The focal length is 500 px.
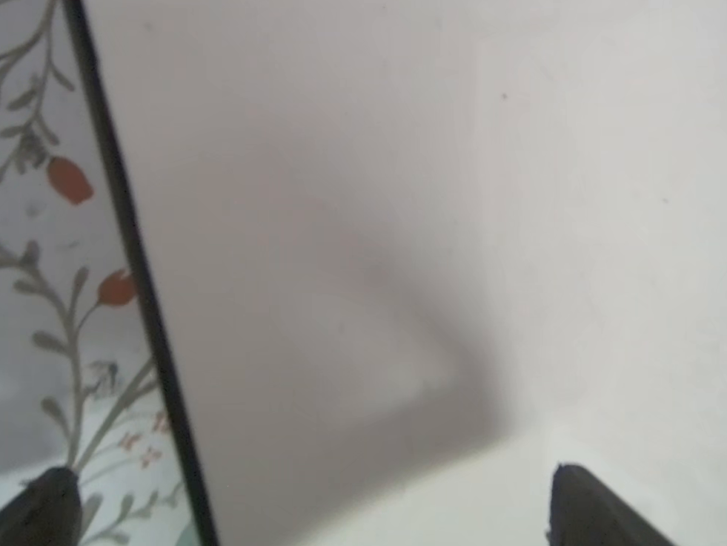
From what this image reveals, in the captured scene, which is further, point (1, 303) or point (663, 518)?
point (663, 518)

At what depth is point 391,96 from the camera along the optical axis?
9.8cm

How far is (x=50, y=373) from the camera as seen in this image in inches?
4.06

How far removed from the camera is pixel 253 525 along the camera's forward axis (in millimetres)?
122

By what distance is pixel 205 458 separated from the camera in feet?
0.381

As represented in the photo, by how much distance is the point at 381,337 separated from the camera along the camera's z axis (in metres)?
0.117

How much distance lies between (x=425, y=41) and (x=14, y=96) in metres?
0.083

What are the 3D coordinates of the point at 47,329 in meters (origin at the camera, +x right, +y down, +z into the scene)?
(-0.067, 0.011, 0.101)

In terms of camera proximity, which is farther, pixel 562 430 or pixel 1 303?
pixel 562 430

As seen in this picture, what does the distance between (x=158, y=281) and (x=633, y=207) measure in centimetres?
10.6

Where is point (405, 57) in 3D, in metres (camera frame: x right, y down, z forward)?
(0.008, -0.040, 0.095)

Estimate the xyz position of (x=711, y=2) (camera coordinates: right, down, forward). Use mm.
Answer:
(76, -56, 111)

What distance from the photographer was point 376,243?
10.9 centimetres

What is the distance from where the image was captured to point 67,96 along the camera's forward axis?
0.094 m

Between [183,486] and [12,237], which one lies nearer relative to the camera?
[12,237]

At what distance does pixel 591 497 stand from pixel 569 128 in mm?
65

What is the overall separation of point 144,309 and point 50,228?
25mm

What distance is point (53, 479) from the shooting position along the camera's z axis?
91 millimetres

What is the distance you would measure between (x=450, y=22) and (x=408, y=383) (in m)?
0.075

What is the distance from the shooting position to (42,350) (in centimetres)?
10.2

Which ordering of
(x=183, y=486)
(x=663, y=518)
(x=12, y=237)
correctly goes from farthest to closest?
(x=663, y=518) > (x=183, y=486) > (x=12, y=237)

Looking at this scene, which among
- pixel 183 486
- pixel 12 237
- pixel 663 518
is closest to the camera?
pixel 12 237
